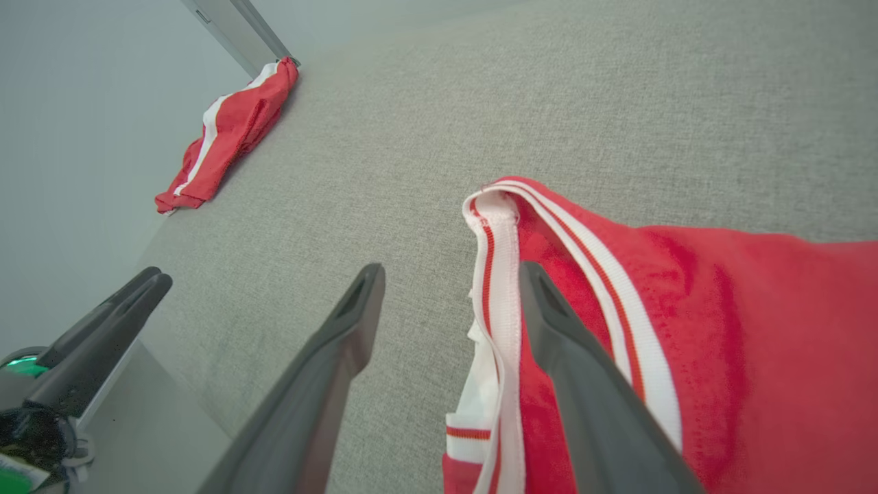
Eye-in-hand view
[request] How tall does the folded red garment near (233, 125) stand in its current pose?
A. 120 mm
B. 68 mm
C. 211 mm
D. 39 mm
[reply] D.
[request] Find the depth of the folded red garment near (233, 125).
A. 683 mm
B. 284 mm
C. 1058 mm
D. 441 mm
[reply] D.
